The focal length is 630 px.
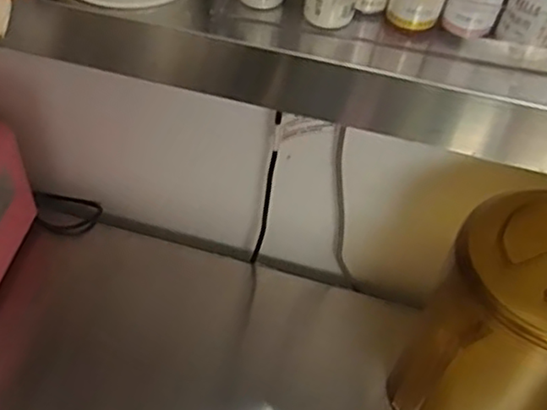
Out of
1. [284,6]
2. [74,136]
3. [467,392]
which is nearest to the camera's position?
[284,6]

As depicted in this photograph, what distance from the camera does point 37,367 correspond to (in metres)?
1.003

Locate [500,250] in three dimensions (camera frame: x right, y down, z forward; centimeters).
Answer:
(18.7, 4.1, 56.5)

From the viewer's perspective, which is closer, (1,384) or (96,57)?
(96,57)

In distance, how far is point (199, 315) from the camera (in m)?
1.034

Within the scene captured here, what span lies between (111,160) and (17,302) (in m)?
0.269

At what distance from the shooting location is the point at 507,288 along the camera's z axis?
551 millimetres

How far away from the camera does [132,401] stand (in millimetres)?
1075

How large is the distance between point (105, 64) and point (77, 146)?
0.561 m

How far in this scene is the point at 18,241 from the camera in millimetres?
819

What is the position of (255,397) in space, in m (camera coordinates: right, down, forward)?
(-0.032, 0.328, 1.052)

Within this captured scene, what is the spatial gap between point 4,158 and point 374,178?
452 millimetres

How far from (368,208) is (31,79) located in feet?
1.573

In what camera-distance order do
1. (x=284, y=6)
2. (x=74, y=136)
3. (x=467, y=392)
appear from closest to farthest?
(x=284, y=6) → (x=467, y=392) → (x=74, y=136)

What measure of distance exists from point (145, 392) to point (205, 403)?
0.356ft

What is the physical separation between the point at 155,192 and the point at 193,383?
1.137ft

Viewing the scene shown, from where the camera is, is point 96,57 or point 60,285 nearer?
point 96,57

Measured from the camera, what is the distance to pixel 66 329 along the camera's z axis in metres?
1.001

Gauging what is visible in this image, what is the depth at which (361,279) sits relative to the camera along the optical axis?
905 millimetres

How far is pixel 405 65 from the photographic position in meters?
0.359

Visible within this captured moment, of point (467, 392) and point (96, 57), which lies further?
point (467, 392)

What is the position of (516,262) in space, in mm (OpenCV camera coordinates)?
(197, 50, 555)

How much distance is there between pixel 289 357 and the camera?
3.394 ft
